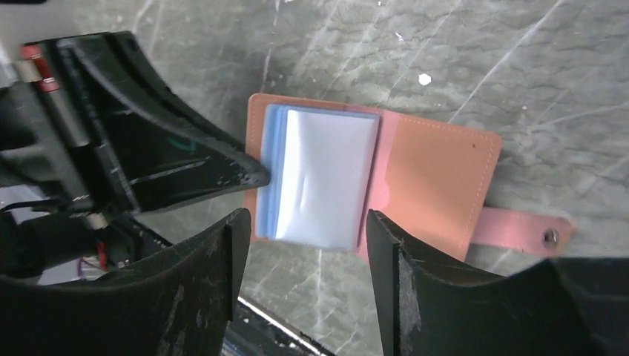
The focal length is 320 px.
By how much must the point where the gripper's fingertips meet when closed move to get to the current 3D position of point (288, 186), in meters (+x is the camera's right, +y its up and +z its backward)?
(-0.015, 0.012, -0.061)

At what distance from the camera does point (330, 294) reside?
0.26 meters

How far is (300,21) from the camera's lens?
8.81 inches

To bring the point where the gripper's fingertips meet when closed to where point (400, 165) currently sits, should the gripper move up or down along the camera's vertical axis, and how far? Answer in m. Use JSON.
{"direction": "up", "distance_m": 0.025}

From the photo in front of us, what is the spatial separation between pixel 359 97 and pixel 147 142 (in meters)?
0.13

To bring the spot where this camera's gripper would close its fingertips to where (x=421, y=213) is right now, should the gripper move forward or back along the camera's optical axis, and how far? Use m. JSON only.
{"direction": "forward", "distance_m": 0.039}

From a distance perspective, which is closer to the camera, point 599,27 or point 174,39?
point 599,27

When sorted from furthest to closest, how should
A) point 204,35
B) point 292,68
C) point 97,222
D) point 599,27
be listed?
point 204,35, point 292,68, point 97,222, point 599,27

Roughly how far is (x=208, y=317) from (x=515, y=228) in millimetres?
167

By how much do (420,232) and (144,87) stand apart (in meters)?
0.18

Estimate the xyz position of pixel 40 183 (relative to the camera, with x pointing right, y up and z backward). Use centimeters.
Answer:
(-16.5, -0.4, -18.7)

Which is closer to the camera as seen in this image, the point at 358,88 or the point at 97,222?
the point at 97,222

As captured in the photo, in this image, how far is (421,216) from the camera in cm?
18.8

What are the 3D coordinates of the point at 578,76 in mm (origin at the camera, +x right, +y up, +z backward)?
(127, 49, -157)

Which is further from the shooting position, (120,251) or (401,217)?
(120,251)

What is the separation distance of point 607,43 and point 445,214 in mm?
110

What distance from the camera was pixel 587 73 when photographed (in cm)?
15.5

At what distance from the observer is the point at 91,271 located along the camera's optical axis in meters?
0.42

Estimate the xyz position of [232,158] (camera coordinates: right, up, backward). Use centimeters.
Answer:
(-5.4, 1.1, -19.7)

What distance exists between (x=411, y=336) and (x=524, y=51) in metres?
0.16

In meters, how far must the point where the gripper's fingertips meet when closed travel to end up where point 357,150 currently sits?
0.07

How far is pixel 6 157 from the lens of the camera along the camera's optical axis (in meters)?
0.17

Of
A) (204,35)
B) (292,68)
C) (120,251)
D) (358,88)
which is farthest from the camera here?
(120,251)

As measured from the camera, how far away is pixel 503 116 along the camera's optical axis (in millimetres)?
175

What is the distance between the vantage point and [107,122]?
170mm

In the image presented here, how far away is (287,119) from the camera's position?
19.4 centimetres

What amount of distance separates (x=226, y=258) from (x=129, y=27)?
12.16 inches
